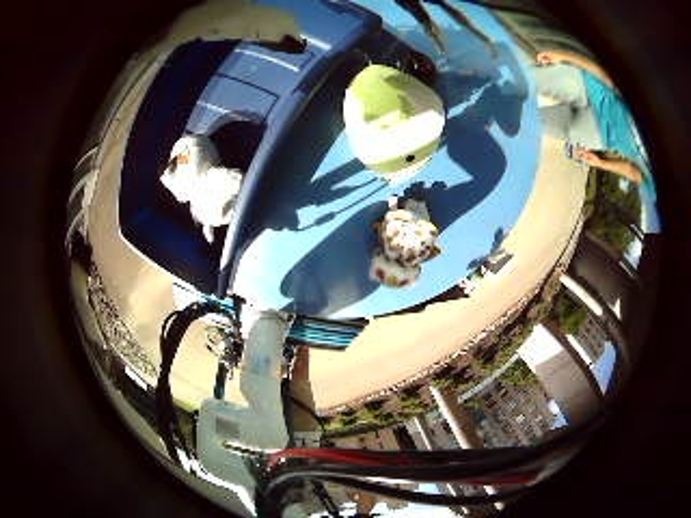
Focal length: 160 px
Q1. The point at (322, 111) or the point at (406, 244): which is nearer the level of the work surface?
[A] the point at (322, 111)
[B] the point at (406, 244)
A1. A

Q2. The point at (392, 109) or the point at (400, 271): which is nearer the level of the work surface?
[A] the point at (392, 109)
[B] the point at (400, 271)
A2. B

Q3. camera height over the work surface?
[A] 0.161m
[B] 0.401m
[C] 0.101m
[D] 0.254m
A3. D

